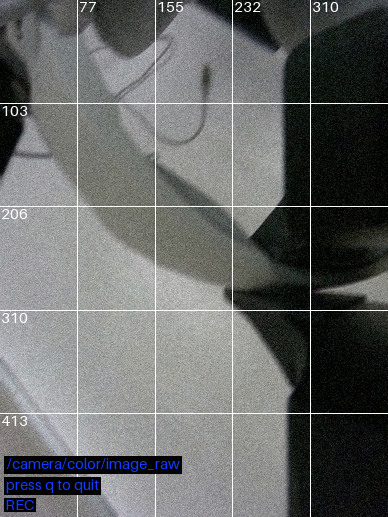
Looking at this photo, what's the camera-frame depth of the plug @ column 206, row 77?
54.6 centimetres
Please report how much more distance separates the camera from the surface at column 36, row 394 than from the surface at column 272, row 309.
43.2 centimetres
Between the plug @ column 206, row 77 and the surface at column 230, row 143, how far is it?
13.6 centimetres
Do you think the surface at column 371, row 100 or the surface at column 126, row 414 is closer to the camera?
The surface at column 371, row 100
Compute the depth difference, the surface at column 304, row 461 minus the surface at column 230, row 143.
-48.3 centimetres
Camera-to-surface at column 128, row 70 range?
58.7 centimetres
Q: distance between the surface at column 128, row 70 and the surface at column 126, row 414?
60.1 centimetres
